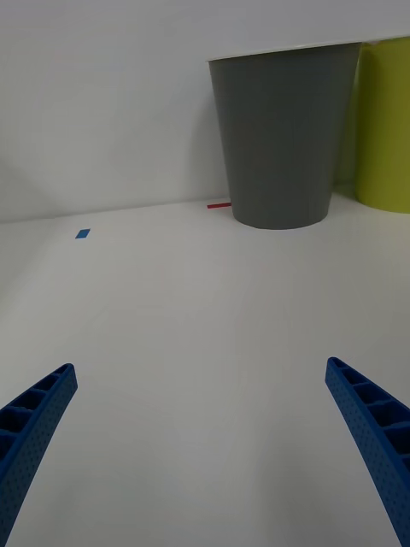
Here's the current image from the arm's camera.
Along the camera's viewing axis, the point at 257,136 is 0.432 m out.
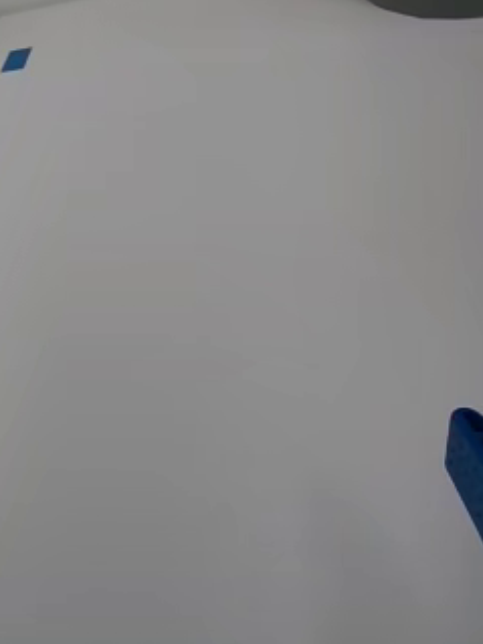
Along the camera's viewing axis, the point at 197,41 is 0.533 m out.
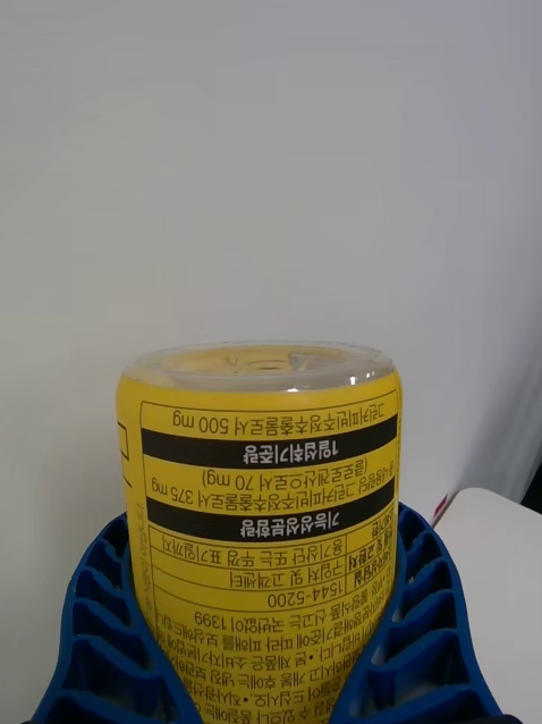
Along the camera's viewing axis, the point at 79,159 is 0.139 m out.
